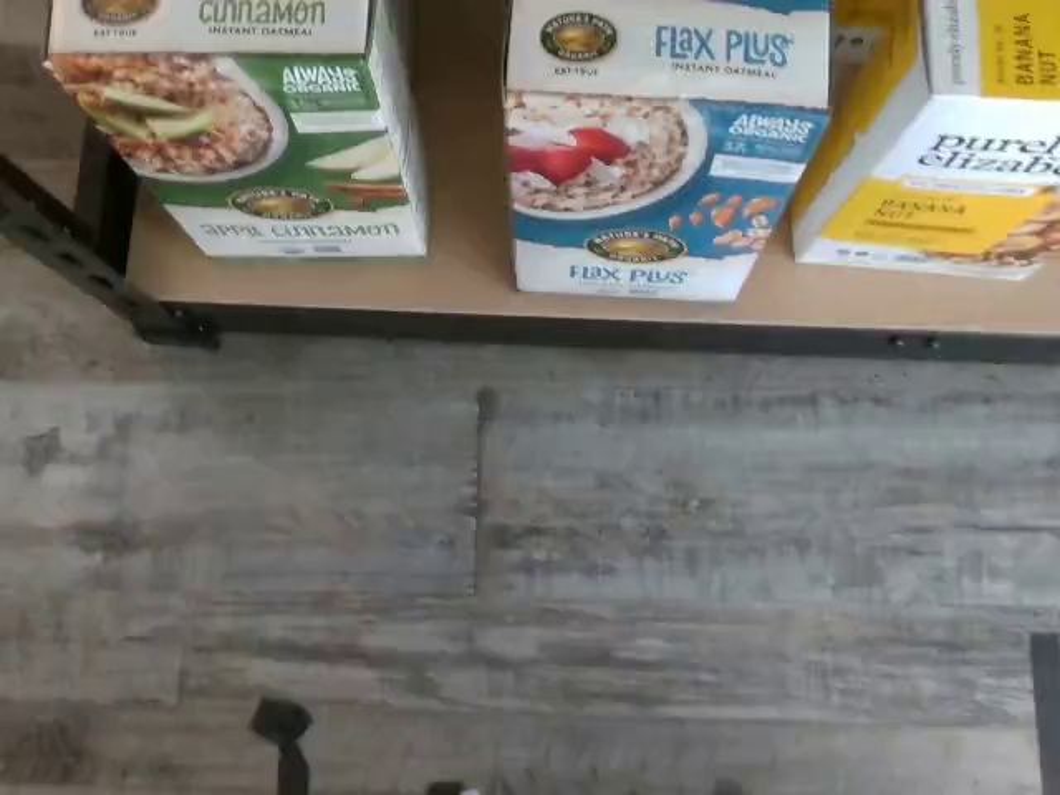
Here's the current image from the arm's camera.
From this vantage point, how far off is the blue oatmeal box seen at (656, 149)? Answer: approx. 41.3cm
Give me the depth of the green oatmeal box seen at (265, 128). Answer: approx. 42.5cm
